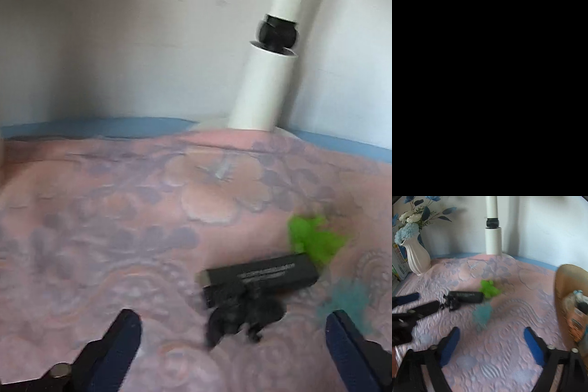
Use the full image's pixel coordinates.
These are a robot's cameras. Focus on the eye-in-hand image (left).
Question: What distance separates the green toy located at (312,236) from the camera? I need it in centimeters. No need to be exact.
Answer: 20 cm.

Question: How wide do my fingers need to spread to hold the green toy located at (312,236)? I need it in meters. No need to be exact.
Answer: 0.04 m.

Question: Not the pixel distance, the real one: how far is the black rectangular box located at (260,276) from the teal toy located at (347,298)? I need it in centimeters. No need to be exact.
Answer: 7 cm.

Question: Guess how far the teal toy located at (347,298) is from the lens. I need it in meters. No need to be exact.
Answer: 0.18 m.

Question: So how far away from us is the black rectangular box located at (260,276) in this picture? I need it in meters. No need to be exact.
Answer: 0.17 m.

